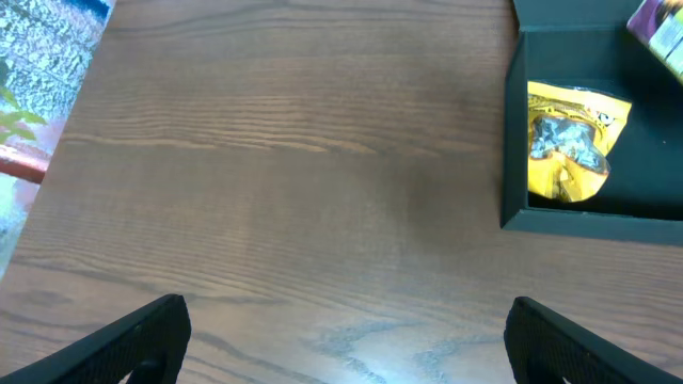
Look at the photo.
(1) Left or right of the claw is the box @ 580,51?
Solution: right
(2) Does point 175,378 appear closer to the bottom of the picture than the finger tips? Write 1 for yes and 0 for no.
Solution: 1
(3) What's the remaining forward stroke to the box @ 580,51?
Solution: 29.6 cm
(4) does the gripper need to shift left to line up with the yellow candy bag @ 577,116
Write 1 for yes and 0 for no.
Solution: 0
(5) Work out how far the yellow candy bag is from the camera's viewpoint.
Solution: 32.7 cm
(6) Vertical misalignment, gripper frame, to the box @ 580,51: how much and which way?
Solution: up by 4.8 cm
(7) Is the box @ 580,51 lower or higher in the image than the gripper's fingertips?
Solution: higher
